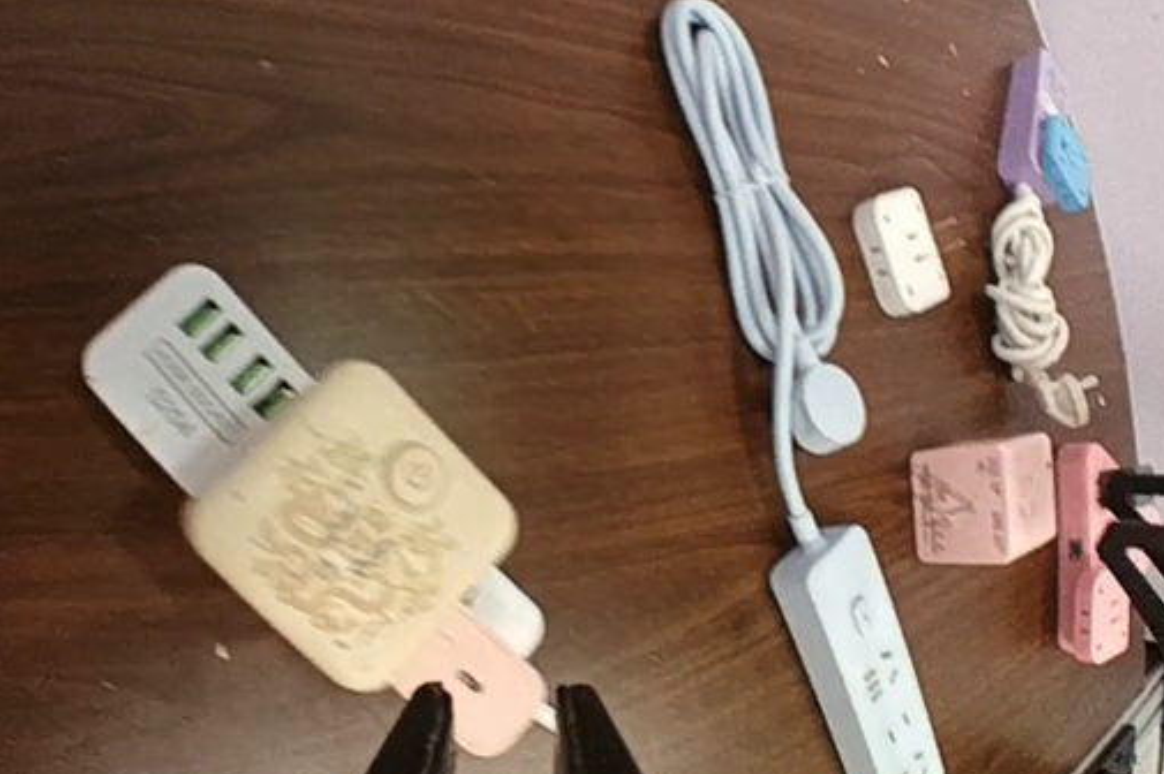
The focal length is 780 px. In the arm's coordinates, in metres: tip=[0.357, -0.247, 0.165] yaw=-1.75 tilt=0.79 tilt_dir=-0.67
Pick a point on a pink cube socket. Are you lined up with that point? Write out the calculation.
Pink cube socket: at (980, 494)
Going straight down, the gripper lands at: (369, 638)
Gap right in the picture: about 0.314 m
Gap up in the picture: about 0.025 m
Picture right, in the arm's axes = (cos(yaw), sin(yaw)) = (cos(-1.75), sin(-1.75)) = (-0.178, -0.984)
Picture up, in the arm's axes = (-sin(yaw), cos(yaw)) = (0.984, -0.178)
Move = gap right * picture right + gap up * picture up = 0.314 * (-0.178, -0.984) + 0.025 * (0.984, -0.178) = (-0.031, -0.313) m
New position = tip + move = (0.357, -0.247) + (-0.031, -0.313) = (0.326, -0.560) m
Length of the move = sqrt((-0.031)^2 + (-0.313)^2) = 0.315 m
Lined up (within 0.02 m)? 0.315 >= 0.02, so no
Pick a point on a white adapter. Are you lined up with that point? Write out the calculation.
White adapter: at (895, 233)
Going straight down, the gripper lands at: (369, 638)
Gap right in the picture: about 0.294 m
Gap up in the picture: about 0.165 m
Picture right, in the arm's axes = (cos(yaw), sin(yaw)) = (cos(-1.75), sin(-1.75)) = (-0.178, -0.984)
Picture up, in the arm's axes = (-sin(yaw), cos(yaw)) = (0.984, -0.178)
Move = gap right * picture right + gap up * picture up = 0.294 * (-0.178, -0.984) + 0.165 * (0.984, -0.178) = (0.110, -0.319) m
New position = tip + move = (0.357, -0.247) + (0.110, -0.319) = (0.467, -0.566) m
Length of the move = sqrt(0.110^2 + (-0.319)^2) = 0.337 m
Lined up (within 0.02 m)? 0.337 >= 0.02, so no
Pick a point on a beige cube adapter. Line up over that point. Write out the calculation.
Beige cube adapter: at (351, 524)
Going straight down, the gripper lands at: (369, 638)
Gap right in the picture: about -0.004 m
Gap up in the picture: about 0.025 m
Picture right, in the arm's axes = (cos(yaw), sin(yaw)) = (cos(-1.75), sin(-1.75)) = (-0.178, -0.984)
Picture up, in the arm's axes = (-sin(yaw), cos(yaw)) = (0.984, -0.178)
Move = gap right * picture right + gap up * picture up = -0.004 * (-0.178, -0.984) + 0.025 * (0.984, -0.178) = (0.025, -0.001) m
New position = tip + move = (0.357, -0.247) + (0.025, -0.001) = (0.382, -0.248) m
Length of the move = sqrt(0.025^2 + (-0.001)^2) = 0.025 m
Already lined up (within 0.02 m)? 0.025 >= 0.02, so no
